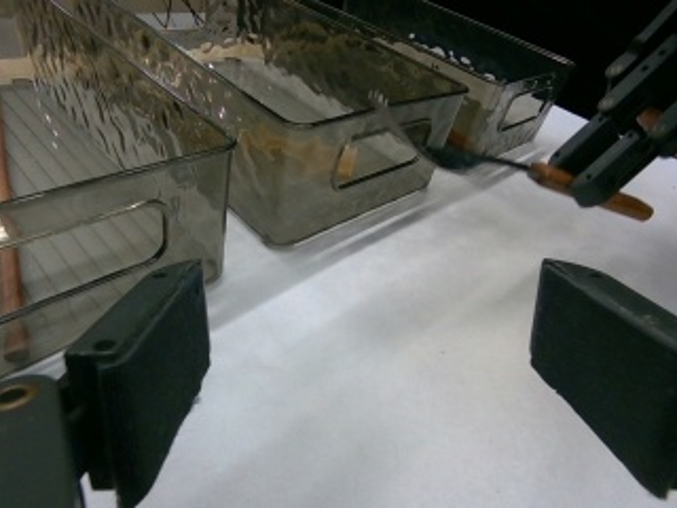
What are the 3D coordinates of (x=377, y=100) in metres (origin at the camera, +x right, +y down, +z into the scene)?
(0.030, -0.119, 0.357)

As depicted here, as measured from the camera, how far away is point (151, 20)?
401 millimetres

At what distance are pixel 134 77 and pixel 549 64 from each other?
0.365 meters

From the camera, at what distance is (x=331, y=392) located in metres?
0.197

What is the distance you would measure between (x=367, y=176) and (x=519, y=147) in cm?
22.9

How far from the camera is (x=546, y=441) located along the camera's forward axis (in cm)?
20.0

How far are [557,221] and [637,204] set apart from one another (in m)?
0.083

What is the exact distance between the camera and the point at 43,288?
0.646 ft

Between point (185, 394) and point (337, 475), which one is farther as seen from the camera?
point (337, 475)

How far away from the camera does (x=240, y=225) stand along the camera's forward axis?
0.881 ft

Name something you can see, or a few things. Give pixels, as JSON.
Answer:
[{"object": "fork", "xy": [477, 161]}]

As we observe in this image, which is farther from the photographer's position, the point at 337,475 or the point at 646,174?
the point at 646,174

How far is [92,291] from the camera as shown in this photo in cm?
17.5

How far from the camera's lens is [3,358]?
16.3cm

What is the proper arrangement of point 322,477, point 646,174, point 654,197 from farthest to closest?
point 646,174 → point 654,197 → point 322,477

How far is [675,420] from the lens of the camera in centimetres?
6.7

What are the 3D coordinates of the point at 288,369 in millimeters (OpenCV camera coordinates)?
(-22, 50, 201)

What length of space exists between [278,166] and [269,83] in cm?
24.5
